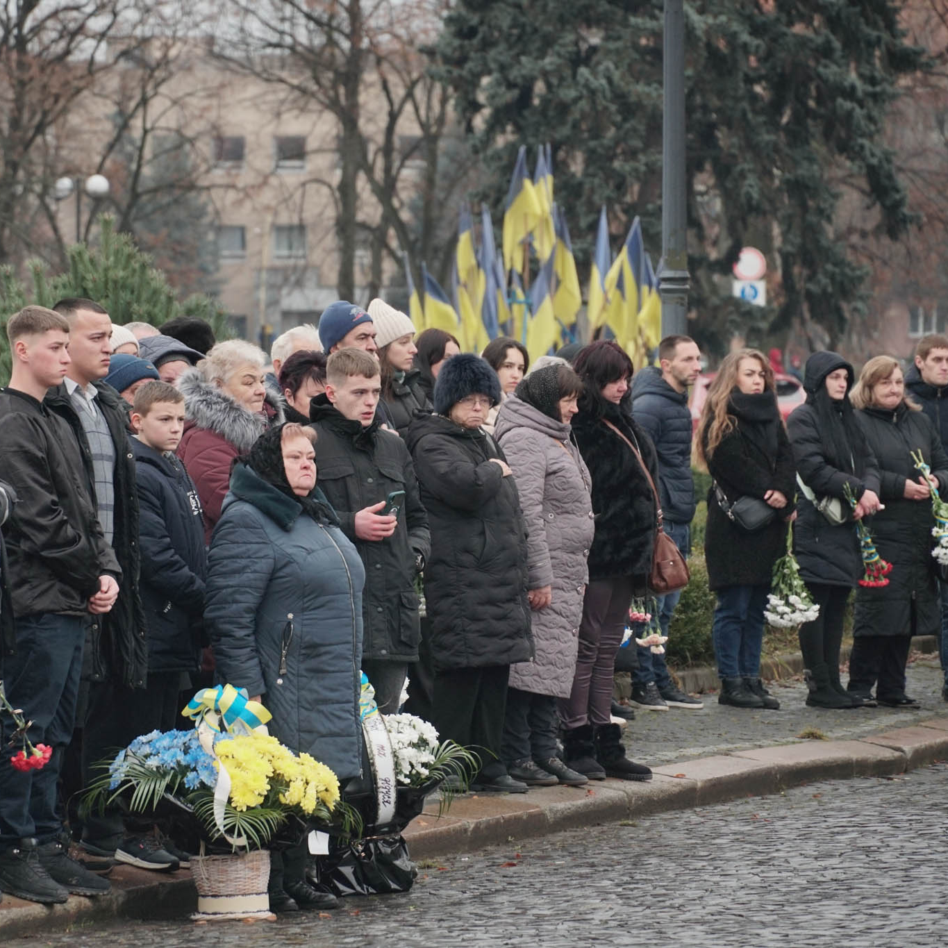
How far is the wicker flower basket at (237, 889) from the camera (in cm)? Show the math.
Endpoints: (190, 869), (269, 869)
Physical size: about 28.0 cm
Size in pixels = 269 - 190 = 79 px
Focal length: about 3710 px
Depth = focal length * physical size / size in pixels = 3710 * 28.0 / 79 = 1314.9 cm
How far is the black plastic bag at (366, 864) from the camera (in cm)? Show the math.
Endpoints: (317, 877), (416, 866)
Physical size: about 37.4 cm
Size in pixels = sqrt((416 - 317)^2 + (877 - 866)^2) = 100 px
Depth = focal length * physical size / size in pixels = 3710 * 37.4 / 100 = 1387.5 cm
